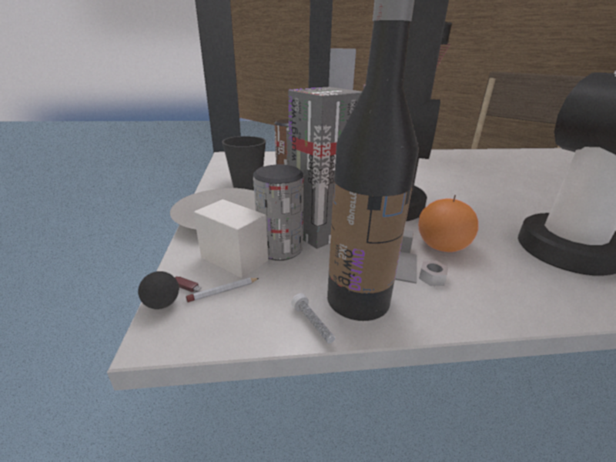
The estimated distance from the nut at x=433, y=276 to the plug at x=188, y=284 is 12.1 in.
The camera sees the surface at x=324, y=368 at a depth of 13.2 in.
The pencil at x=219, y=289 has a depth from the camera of 15.7 in.
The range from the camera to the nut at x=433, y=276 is 16.4 in.
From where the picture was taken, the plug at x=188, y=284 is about 16.0 in away.
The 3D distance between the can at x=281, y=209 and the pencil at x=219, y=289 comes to 4.9 in.
